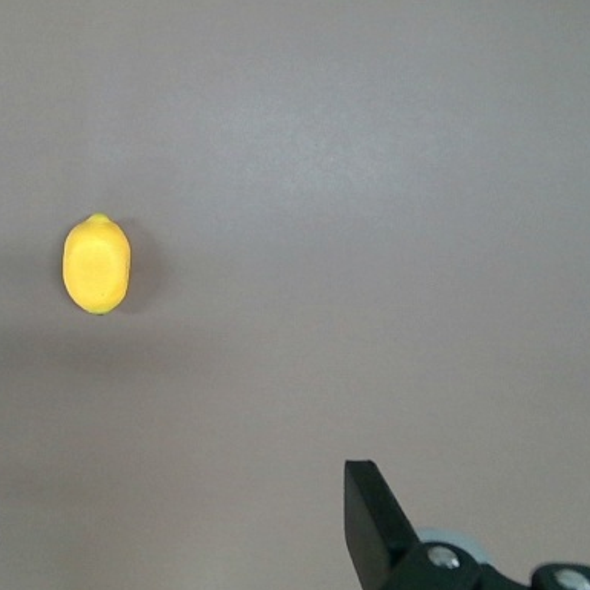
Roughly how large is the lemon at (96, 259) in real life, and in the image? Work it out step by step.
Physical size ≈ 8.9 cm
Endpoints: (96, 213), (96, 313)
Size in pixels = 313 − 213 = 100 px
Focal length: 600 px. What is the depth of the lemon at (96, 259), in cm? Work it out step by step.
Distance from the camera = focal length × physical size ÷ size in pixels = 600 × 8.9 ÷ 100 = 53.4 cm
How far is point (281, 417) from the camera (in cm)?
59.0
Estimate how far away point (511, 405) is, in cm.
59.2
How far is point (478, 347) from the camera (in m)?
0.585
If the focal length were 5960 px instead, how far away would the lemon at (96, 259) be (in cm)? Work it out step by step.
Distance from the camera = focal length × physical size ÷ size in pixels = 5960 × 8.9 ÷ 100 = 530.4 cm
